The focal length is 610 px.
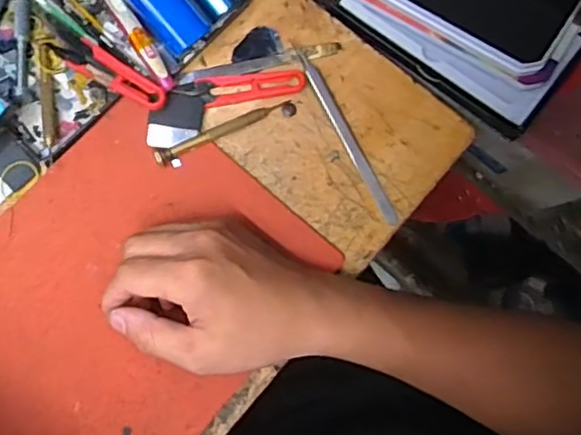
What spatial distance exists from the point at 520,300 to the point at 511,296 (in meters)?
0.013

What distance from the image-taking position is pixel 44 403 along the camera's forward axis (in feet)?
1.348

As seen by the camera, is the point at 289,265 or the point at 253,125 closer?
the point at 289,265

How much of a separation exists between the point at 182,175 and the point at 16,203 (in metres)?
0.124

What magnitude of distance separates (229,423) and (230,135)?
7.81 inches

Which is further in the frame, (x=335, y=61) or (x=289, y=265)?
(x=335, y=61)

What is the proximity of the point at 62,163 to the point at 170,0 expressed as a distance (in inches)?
5.73

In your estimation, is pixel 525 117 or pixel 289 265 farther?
pixel 525 117

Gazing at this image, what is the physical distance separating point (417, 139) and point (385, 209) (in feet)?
0.195

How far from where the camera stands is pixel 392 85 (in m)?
0.467

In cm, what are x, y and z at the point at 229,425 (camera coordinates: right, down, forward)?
(-4.2, 13.3, 42.3)

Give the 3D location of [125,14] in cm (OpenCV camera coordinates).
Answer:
(-12.6, -15.5, 43.5)

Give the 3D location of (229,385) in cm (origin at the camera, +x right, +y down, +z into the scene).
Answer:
(-4.2, 10.8, 42.3)

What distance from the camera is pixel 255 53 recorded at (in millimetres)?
464

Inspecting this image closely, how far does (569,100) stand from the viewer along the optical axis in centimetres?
49.9

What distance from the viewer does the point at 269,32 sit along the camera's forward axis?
467mm

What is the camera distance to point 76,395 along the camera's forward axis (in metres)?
0.413

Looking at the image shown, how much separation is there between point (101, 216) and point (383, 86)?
234mm

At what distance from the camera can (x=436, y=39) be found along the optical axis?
0.457 m

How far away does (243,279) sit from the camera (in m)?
0.369

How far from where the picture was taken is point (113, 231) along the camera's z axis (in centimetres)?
43.3
